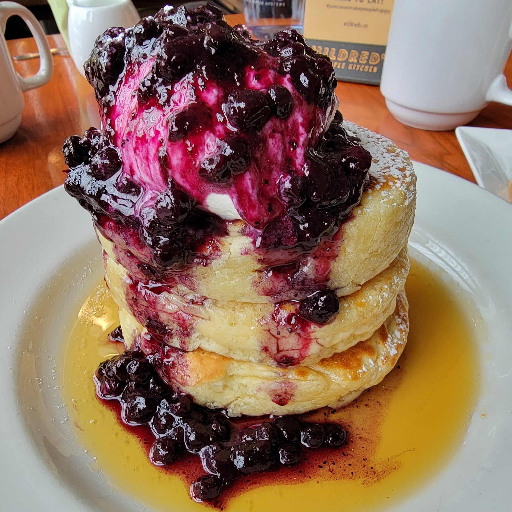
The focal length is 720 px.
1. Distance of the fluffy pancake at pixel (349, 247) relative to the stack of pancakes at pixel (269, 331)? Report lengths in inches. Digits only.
1.6
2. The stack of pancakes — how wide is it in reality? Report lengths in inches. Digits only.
3.9
